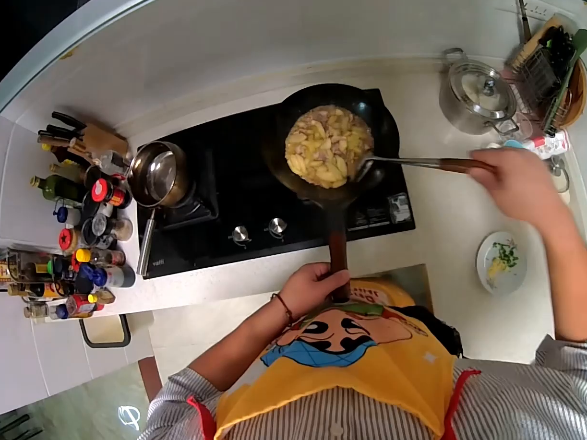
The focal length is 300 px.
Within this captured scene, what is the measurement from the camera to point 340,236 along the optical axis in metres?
0.534

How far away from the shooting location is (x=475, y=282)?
0.662 m

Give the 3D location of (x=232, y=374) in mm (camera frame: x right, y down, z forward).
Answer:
(-97, 225, 392)

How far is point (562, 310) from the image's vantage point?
261 millimetres

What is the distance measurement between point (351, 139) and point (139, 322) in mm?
966

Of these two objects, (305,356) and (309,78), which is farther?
(309,78)

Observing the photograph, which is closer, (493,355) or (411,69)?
(493,355)

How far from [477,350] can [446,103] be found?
719 millimetres

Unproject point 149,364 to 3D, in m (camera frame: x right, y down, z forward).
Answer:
(-1.014, 0.941, 1.680)

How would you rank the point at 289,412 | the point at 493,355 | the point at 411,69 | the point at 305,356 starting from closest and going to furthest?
the point at 289,412 < the point at 305,356 < the point at 493,355 < the point at 411,69

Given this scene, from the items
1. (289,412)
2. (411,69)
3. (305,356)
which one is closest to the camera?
(289,412)

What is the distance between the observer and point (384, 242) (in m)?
0.729

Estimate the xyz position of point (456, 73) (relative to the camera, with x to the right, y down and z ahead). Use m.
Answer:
(0.434, -0.426, 0.666)

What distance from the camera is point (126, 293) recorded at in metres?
0.810

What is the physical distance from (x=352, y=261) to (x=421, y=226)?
204 millimetres

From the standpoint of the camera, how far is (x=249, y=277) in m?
0.758

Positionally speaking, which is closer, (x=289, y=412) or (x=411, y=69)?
(x=289, y=412)

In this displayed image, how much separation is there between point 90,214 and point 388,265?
2.952 feet

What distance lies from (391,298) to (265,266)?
327mm

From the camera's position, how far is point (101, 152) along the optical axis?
0.754 meters

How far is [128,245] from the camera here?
846 mm

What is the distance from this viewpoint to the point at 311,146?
0.681m

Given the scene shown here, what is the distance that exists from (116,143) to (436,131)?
1030 mm
